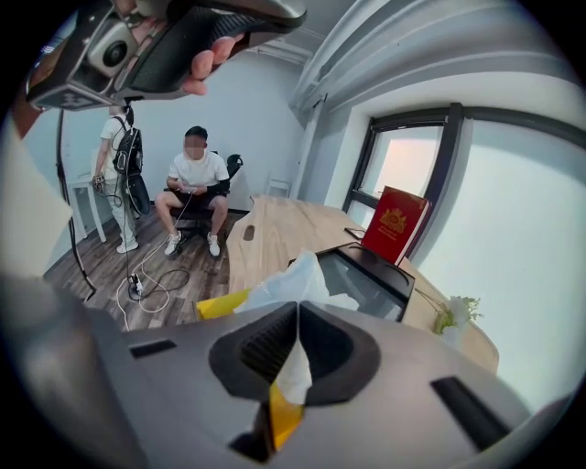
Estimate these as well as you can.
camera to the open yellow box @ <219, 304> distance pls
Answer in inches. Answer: 6.6
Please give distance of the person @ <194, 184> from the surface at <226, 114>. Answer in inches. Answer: 58.4
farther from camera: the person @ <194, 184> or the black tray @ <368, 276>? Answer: person
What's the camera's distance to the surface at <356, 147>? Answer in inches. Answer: 50.3
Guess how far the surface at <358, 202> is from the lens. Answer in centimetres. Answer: 144.7
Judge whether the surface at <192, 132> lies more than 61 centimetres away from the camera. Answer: Yes
